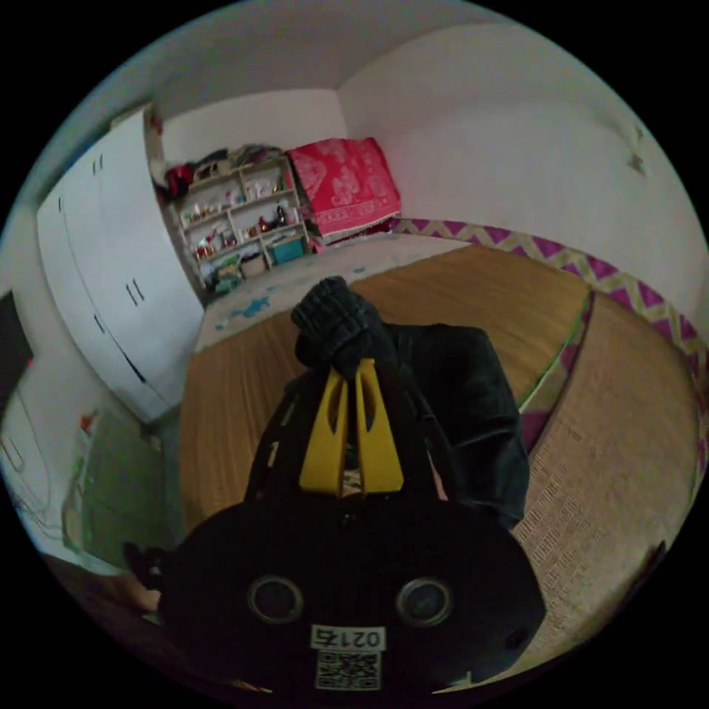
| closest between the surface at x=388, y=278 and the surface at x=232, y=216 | the surface at x=388, y=278 |
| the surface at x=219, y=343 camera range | 89.3 cm |
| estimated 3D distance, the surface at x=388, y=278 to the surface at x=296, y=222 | 136.4 cm |
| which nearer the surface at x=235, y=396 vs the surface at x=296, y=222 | the surface at x=235, y=396 |
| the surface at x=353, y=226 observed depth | 170.8 cm |
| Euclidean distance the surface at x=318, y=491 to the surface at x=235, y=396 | 66.0 cm |
